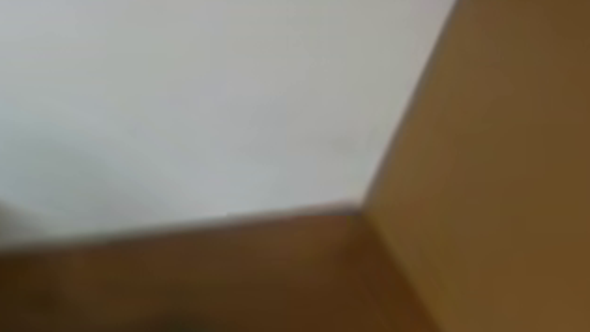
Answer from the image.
Input: what is distance of the spot at 448,325 to the camera
Output: Roughly 768 mm
Input: Find the real distance, not the image one, between the spot at 579,282 and the spot at 94,104.
Output: Roughly 501 mm
Input: Checking: how far is the spot at 94,104 from my camera right now?
Output: Roughly 606 mm
Input: From the camera's point of view, is the spot at 354,316 or the spot at 583,126 farther away?
Output: The spot at 354,316
Input: Let me know the depth of the spot at 579,282.
Output: Roughly 601 mm
Input: What's the camera's distance to the spot at 557,177?
Output: Roughly 616 mm
